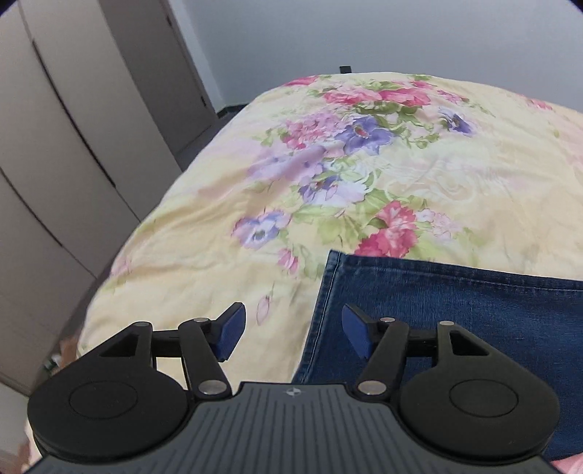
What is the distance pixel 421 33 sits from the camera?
1.160 meters

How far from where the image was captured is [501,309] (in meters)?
0.183

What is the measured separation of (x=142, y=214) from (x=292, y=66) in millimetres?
1582

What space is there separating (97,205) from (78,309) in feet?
1.821

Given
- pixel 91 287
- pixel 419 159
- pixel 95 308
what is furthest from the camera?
pixel 91 287

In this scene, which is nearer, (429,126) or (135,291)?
(135,291)

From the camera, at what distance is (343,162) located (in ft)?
1.243

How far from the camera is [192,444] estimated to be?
0.041 metres

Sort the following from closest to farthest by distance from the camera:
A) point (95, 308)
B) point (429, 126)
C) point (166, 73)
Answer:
point (95, 308), point (429, 126), point (166, 73)

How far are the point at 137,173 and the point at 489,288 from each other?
5.333 feet

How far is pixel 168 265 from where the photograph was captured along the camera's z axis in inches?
12.06

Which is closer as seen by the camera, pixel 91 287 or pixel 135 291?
pixel 135 291

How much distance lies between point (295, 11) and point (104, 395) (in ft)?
7.193

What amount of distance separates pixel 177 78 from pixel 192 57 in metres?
0.305

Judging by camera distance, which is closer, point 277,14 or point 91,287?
point 91,287

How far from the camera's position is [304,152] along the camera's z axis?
0.407 meters

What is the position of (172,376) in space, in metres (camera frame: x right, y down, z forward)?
(-0.111, 0.121, 0.210)

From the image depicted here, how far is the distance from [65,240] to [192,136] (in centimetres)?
164.5

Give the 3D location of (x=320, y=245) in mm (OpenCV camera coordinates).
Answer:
(29, 1, 291)

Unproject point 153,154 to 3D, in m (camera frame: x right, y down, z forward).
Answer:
(-0.833, -0.532, 1.397)

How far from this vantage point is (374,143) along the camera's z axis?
394mm

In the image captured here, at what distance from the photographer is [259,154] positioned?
16.58 inches

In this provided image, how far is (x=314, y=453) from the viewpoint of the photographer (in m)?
0.041
